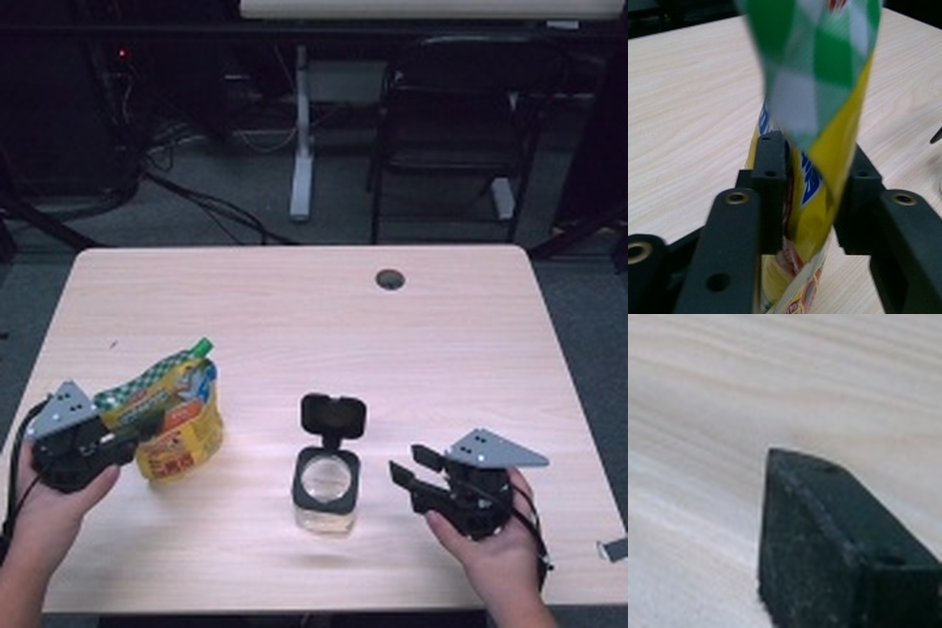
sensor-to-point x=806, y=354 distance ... 10.7 inches.
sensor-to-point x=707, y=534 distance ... 8.5 inches.
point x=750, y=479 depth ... 9.1 inches.
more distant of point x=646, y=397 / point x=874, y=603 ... Point x=646, y=397.
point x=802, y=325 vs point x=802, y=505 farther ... Point x=802, y=325.
